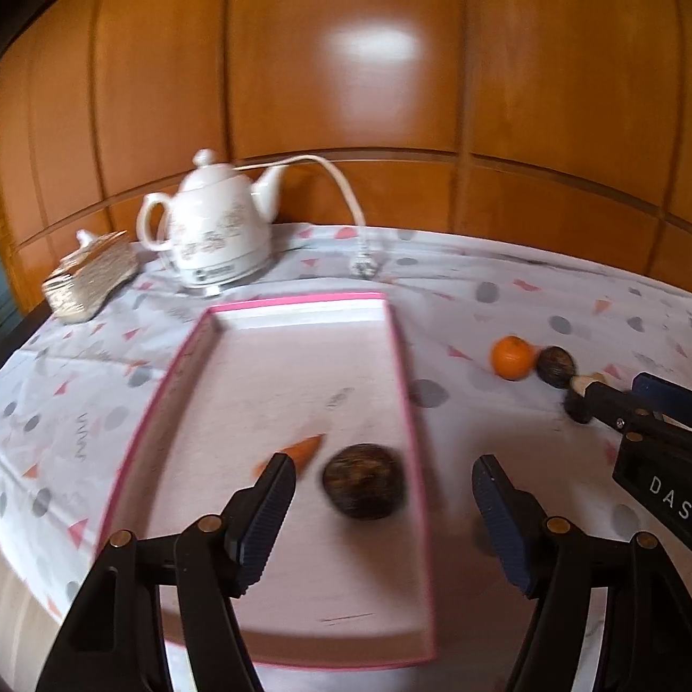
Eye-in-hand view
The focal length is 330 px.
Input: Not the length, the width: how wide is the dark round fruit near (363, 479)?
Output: 0.045 meters
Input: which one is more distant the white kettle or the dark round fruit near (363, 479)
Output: the white kettle
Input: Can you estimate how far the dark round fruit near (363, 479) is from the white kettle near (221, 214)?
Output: 0.356 meters
